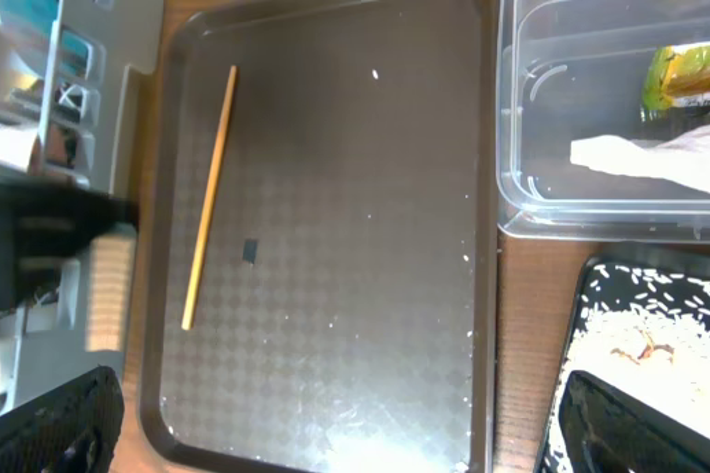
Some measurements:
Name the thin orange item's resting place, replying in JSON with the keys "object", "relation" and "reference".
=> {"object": "thin orange stick", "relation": "on", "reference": "brown tray"}
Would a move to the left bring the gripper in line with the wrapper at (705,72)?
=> no
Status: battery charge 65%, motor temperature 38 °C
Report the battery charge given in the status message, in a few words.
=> The charge is 65%.
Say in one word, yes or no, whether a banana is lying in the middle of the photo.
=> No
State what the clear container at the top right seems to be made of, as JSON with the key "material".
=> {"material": "plastic"}
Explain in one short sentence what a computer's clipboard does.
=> It temporarily holds copied or cut data so that it can be pasted elsewhere.
